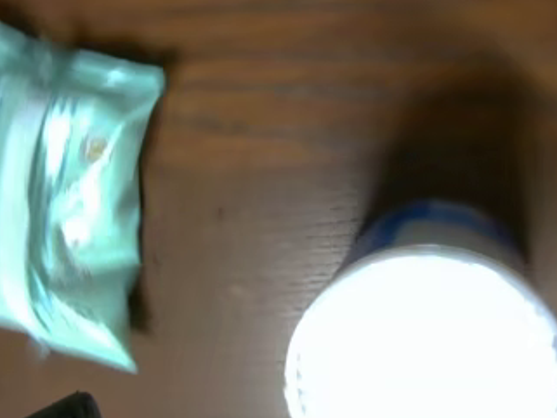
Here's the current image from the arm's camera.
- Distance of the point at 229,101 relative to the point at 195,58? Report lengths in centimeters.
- 2.1cm
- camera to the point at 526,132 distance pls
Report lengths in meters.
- 0.200m
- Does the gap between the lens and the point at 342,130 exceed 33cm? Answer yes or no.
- no
